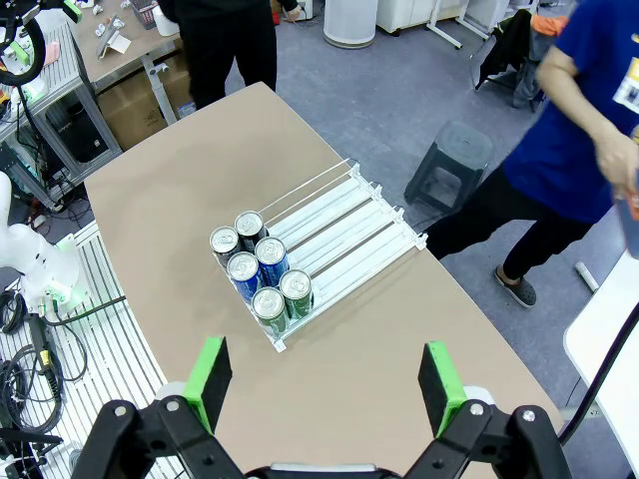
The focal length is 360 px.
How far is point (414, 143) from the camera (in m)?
2.038
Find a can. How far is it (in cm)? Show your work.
Location: (262, 270)
Opposite edges: (260, 265), (287, 257)
Size in pixels = sqrt((287 - 260)^2 + (265 - 257)^2) = 28 px
True size ≈ 4.6 cm
Depth = focal length * true size / size in pixels = 360 * 4.6 / 28 = 59.1 cm
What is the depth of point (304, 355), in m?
0.654
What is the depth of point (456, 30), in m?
2.637
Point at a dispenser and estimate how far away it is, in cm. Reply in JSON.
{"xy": [344, 235], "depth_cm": 75.8}
